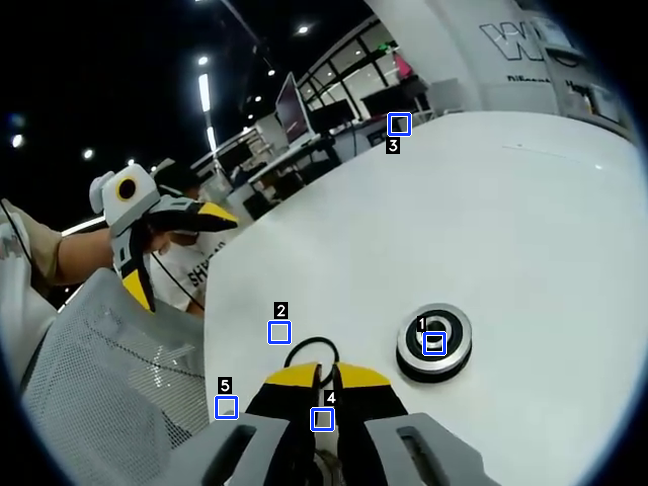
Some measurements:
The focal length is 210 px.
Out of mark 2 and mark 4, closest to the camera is mark 4.
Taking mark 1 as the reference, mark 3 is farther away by 1736 millimeters.
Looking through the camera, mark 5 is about 131 millimeters away.
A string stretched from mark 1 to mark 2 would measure 132 millimeters.
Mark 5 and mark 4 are 90 millimeters apart.
